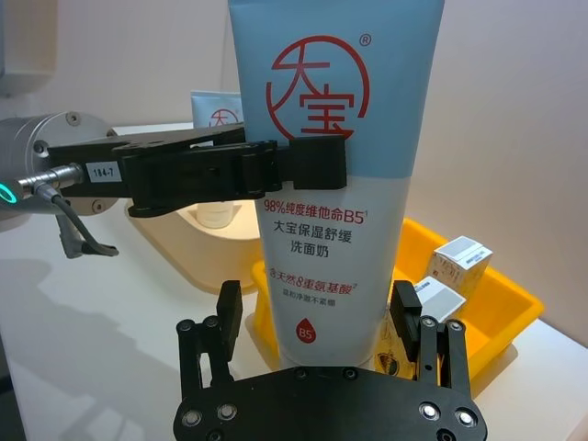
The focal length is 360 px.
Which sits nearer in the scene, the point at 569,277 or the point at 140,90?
the point at 569,277

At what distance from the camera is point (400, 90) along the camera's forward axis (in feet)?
0.341

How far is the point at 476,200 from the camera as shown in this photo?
0.474 meters

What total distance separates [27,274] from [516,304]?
1.615ft

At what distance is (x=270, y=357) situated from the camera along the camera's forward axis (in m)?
0.329

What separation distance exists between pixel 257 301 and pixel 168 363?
9.0 cm

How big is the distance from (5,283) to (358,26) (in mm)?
396

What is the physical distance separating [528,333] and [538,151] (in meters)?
0.212

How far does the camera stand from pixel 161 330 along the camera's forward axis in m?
0.331

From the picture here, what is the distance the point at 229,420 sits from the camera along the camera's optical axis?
4.12 inches

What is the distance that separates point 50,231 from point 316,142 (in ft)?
1.363

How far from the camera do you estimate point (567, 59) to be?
37.0 cm

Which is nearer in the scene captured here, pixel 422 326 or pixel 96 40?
pixel 422 326

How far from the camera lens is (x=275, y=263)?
14.7 cm

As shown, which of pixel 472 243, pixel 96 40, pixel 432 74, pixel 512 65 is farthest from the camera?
pixel 96 40

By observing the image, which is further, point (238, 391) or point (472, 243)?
point (472, 243)

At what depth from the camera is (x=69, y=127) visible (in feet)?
0.626

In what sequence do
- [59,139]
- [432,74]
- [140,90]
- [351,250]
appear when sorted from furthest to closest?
[140,90] > [432,74] > [59,139] > [351,250]

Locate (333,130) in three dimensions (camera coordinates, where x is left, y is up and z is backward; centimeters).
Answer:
(-1.4, 3.2, -13.1)

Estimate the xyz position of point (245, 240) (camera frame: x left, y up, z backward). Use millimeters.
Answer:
(47, -19, -345)

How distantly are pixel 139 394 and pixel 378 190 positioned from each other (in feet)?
0.848

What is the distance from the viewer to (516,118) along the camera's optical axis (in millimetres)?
416

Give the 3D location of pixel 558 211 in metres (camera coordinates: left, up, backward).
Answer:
(-0.300, 0.010, -0.408)
